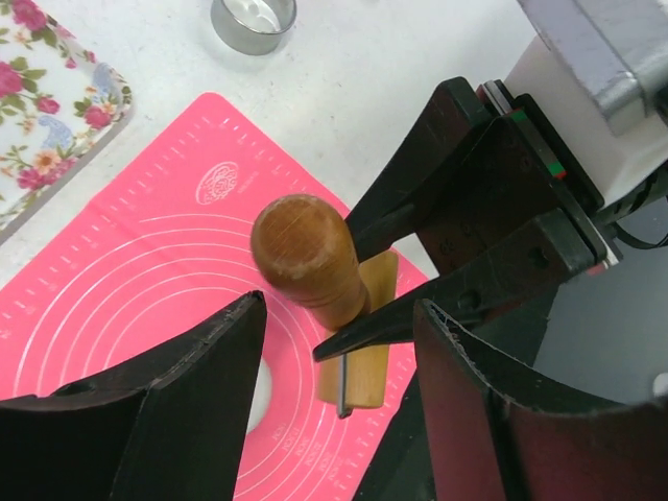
How far is point (376, 150) beyond point (72, 264) as seen from the camera, in millimetres? Leave out the unit.
=> 138
depth of point (108, 154)
(Unit: millimetres) Leave out the unit.
=> 343
Point (172, 452) or point (23, 186): which one is nearer the camera?
=> point (172, 452)
If I'm looking through this camera, how far away is point (205, 23), in millimetres? Leave out the unit.
=> 400
